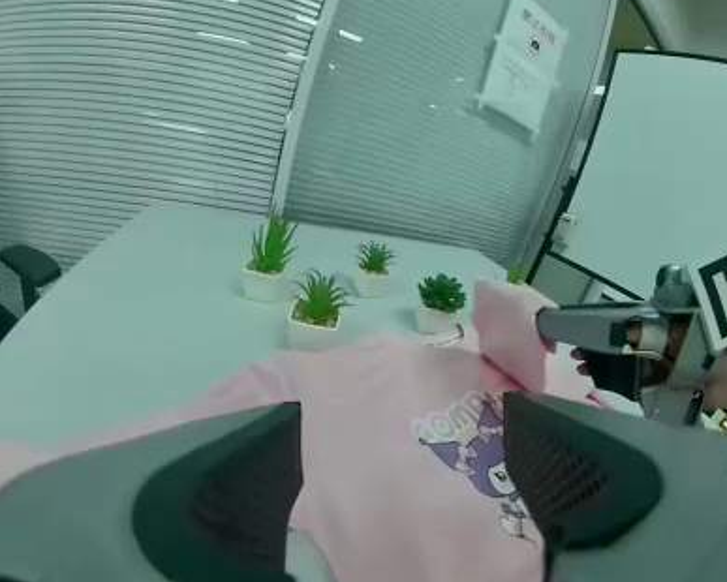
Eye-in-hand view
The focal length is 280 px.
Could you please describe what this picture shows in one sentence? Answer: A pink garment with a cartoon character print lies on a table near several small potted plants, with gripper jaws in the foreground and another gripper device on the right.
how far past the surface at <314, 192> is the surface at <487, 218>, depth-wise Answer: 24.3 centimetres
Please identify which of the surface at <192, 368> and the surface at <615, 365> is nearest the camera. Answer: the surface at <615, 365>
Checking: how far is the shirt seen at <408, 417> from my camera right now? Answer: 25.9 centimetres
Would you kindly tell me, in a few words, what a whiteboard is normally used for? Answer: Writing and drawing with markers
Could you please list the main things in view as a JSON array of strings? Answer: ["pink shirt", "potted plants", "table", "gripper jaws", "handheld gripper device", "whiteboard", "window blinds", "paper sign", "chair armrest"]
